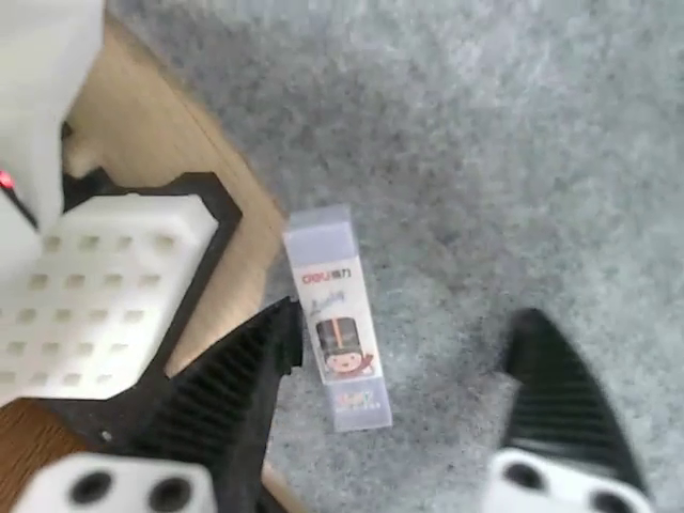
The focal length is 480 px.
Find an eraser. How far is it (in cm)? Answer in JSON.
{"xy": [322, 246], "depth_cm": 11.8}
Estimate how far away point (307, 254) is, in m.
0.12
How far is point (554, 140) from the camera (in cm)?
10.9
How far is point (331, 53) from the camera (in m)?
0.10
